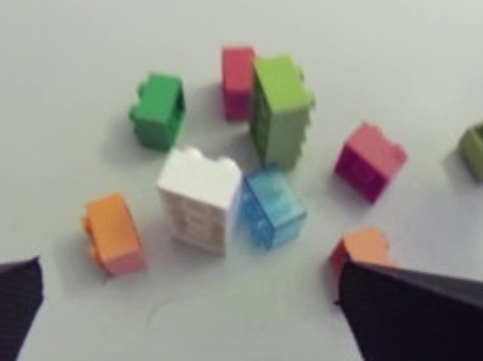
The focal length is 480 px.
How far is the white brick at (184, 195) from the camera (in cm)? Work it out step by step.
Actual size: about 3.4 cm
Opposite edges: (157, 187), (236, 210)
Apparent size = sqrt((236 - 157)^2 + (210 - 187)^2) = 82 px
Distance = focal length * actual size / apparent size = 480 * 3.4 / 82 = 19.9 cm
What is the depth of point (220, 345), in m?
0.22
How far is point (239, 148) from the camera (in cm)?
27.6
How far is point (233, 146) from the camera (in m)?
0.28
